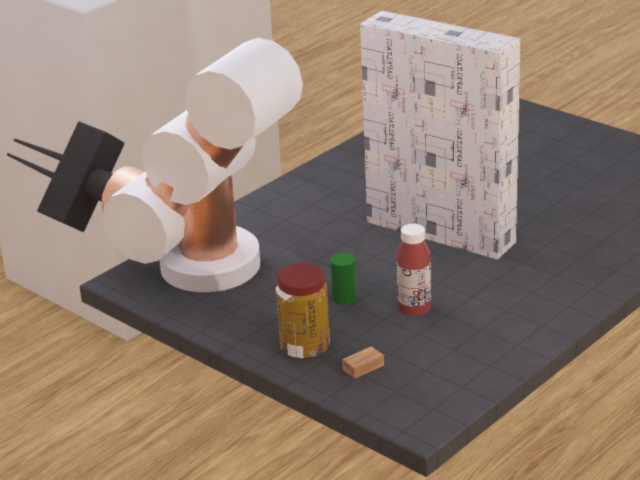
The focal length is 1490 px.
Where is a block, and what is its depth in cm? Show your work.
Pixel: (363, 362)
Opposite edges: (345, 370), (381, 354)
Size in the image = sqrt((381 - 345)^2 + (370 - 354)^2) = 39 px
Physical size: about 5.1 cm
Distance from the camera = focal length * physical size / size in the image = 1490 * 5.1 / 39 = 194.8 cm
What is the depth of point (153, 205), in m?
2.011
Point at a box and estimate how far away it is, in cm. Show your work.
Pixel: (441, 130)
Opposite edges: (435, 241), (440, 23)
Size in the image = sqrt((440 - 435)^2 + (241 - 23)^2) = 218 px
Physical size: about 32.0 cm
Distance from the camera = focal length * physical size / size in the image = 1490 * 32.0 / 218 = 218.7 cm
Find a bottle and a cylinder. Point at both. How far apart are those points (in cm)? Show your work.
Bottle: pixel (413, 272), depth: about 195.9 cm
Cylinder: pixel (343, 278), depth: about 200.4 cm
Offset in the image plane: about 9.1 cm
Depth offset = 200.4 - 195.9 = 4.5 cm
Straight-line distance = sqrt(offset in the image plane^2 + depth offset^2) = sqrt(9.1^2 + 4.5^2) = 10.2 cm
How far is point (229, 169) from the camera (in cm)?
201.3
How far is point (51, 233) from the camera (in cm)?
335.3
